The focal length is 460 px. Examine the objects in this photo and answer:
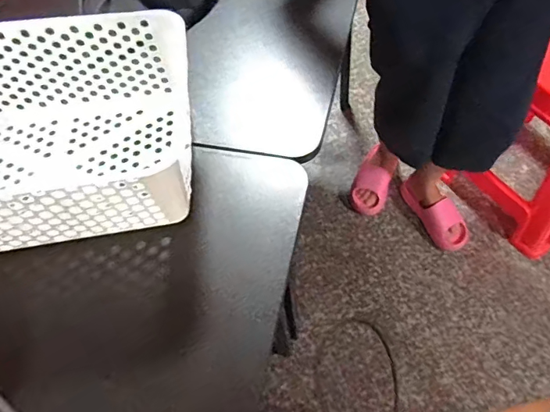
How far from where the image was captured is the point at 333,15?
68.2cm

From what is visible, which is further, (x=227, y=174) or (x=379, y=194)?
(x=379, y=194)

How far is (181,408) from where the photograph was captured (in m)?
0.414

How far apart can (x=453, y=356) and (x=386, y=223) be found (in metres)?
0.380

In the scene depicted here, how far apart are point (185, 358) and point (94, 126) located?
28.6 cm

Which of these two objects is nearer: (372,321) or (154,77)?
(154,77)

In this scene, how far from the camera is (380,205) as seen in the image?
1.270 m

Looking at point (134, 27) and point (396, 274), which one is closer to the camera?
point (134, 27)

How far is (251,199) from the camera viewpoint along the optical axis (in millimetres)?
500

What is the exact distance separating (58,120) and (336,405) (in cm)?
81.9

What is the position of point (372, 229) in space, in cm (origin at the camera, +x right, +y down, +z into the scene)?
(27.8, 6.1, 128.3)

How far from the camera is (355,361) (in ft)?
3.641

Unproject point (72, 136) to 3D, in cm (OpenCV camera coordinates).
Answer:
(-22.0, -8.3, 55.9)

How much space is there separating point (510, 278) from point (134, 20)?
1093 millimetres

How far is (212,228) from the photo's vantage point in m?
0.492

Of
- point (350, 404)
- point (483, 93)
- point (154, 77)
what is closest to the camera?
point (154, 77)

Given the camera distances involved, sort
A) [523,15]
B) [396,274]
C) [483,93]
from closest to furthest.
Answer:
1. [523,15]
2. [483,93]
3. [396,274]

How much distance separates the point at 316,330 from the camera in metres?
1.155

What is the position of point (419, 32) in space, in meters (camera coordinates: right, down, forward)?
(0.257, -0.309, 0.755)

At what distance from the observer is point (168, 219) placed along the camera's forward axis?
0.475m

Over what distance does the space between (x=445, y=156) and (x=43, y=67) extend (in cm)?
80.7

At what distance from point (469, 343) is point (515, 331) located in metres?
0.121

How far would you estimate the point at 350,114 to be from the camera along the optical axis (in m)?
1.480
